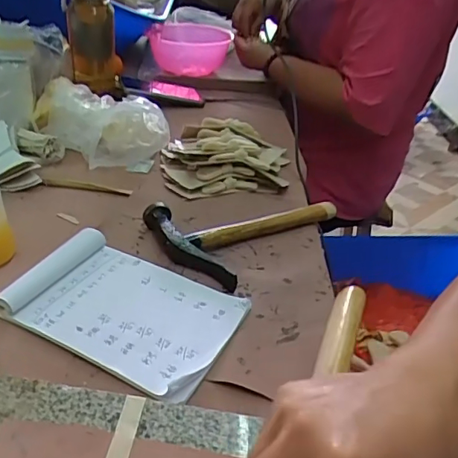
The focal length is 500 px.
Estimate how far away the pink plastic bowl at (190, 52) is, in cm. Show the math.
Edges: (148, 38), (232, 45)
True size ≈ 18.9 cm
Apparent size = sqrt((232 - 148)^2 + (45 - 38)^2) = 84 px
Distance from the camera = focal length * true size / apparent size = 500 * 18.9 / 84 = 112.5 cm
